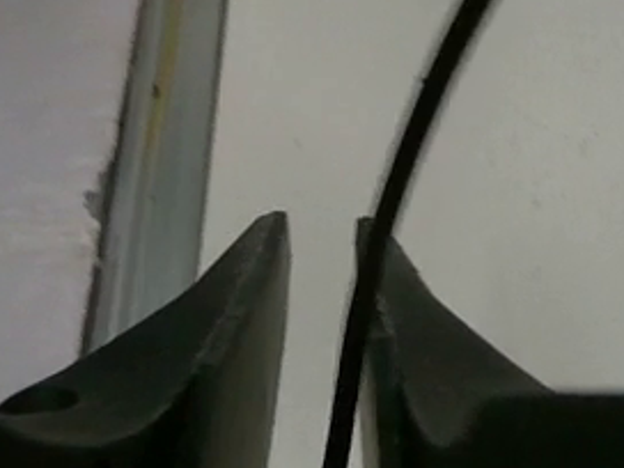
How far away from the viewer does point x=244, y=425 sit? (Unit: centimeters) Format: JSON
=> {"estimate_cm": 10.4}
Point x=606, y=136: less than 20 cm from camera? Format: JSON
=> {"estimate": false}
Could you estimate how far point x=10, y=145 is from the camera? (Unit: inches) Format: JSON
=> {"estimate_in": 15.7}
